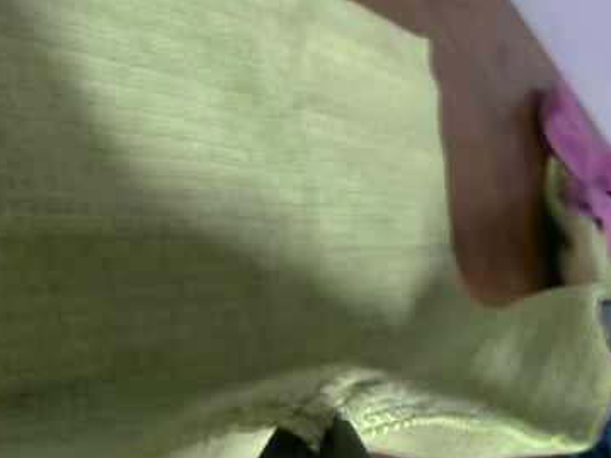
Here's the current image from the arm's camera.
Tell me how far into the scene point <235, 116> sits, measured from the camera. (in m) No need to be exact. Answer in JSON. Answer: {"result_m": 0.23}
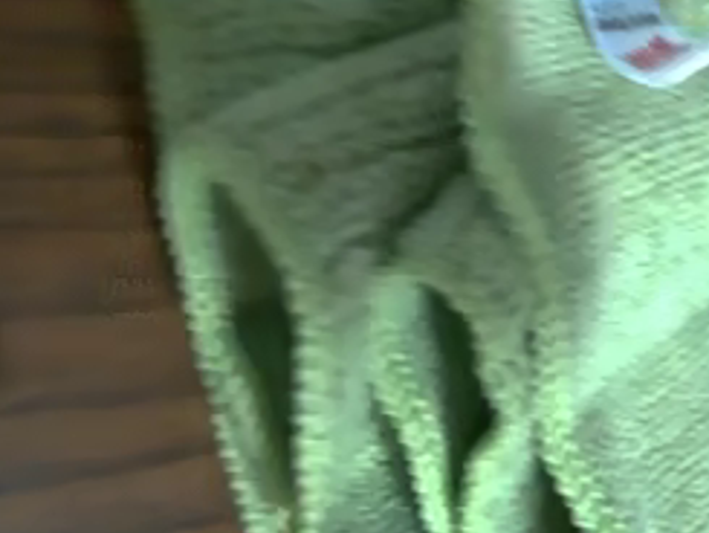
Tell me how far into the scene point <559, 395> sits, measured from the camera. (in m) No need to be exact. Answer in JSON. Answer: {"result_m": 0.12}
